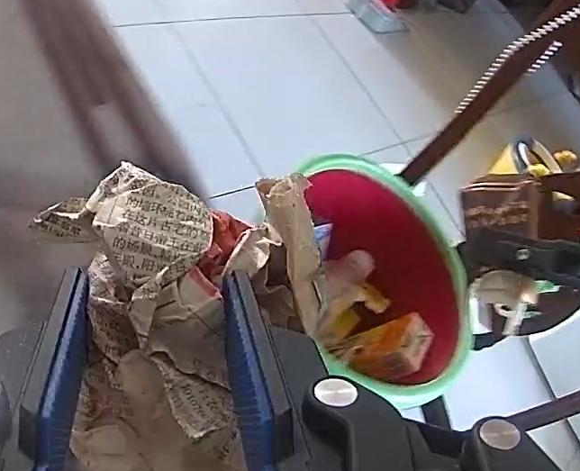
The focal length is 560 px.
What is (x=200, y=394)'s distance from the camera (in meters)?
0.12

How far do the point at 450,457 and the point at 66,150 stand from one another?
0.30 meters

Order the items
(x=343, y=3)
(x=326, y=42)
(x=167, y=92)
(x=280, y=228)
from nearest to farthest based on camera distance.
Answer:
(x=280, y=228) < (x=167, y=92) < (x=326, y=42) < (x=343, y=3)

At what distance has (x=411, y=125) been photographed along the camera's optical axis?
1866 millimetres

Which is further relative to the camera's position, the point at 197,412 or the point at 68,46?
the point at 68,46

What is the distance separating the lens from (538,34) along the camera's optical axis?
53.9 centimetres

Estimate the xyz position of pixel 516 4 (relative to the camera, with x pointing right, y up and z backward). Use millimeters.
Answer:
(1450, 1303, -2976)

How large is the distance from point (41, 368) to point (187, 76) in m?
1.49

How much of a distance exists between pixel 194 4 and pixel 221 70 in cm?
29.6

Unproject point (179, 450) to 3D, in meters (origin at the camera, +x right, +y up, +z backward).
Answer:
(-0.022, -0.049, -0.117)

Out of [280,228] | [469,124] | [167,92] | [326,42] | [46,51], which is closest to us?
[280,228]

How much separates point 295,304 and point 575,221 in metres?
0.54

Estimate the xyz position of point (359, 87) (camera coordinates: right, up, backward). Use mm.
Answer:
(248, 489, -1832)

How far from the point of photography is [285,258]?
13.7 cm

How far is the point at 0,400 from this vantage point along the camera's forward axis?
0.235 feet

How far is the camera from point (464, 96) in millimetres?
2150

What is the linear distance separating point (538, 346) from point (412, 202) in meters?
1.31

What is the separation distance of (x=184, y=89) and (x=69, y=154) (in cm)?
118.0

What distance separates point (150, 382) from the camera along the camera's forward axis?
0.11m

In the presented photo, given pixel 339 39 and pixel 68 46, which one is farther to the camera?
pixel 339 39

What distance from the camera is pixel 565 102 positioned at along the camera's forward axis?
8.837 feet

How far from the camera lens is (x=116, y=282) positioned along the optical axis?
0.389 feet

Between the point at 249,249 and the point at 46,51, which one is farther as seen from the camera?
the point at 46,51
